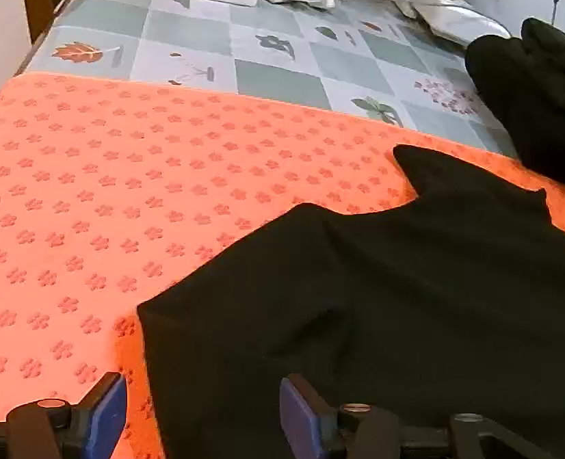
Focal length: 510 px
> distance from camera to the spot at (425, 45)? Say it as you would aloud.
seventy-eight centimetres
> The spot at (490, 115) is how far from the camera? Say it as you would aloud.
sixty-four centimetres
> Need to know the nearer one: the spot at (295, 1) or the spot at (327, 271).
the spot at (327, 271)
